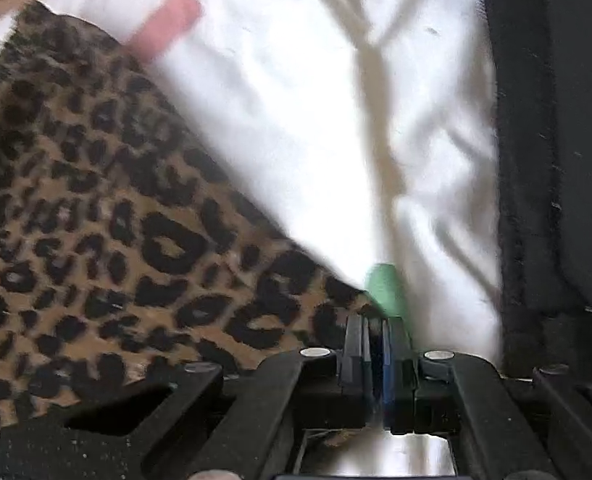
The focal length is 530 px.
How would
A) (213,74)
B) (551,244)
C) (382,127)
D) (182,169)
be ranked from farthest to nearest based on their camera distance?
(213,74), (182,169), (382,127), (551,244)

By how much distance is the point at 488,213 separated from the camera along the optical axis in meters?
0.18

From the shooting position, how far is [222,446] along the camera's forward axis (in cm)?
6.8

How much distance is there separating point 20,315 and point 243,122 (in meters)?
0.14

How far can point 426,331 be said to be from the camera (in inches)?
6.64

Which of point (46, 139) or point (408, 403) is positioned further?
point (46, 139)

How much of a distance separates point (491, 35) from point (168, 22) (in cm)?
20.3

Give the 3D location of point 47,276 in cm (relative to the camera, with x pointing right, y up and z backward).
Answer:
(-12.3, -2.0, -24.6)

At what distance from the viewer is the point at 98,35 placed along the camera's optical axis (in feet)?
1.00

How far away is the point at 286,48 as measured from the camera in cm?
25.1

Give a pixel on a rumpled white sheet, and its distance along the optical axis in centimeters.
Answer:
[326, 58], 23.1 centimeters

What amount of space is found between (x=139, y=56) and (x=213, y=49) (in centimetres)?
5.7

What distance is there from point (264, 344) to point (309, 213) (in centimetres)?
5.4

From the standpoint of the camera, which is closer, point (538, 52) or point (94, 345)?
point (538, 52)

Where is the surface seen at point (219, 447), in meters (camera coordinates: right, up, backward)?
(-0.011, -0.028, -0.068)

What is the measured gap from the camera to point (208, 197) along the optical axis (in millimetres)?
226

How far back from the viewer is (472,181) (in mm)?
186

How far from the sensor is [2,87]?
0.31m
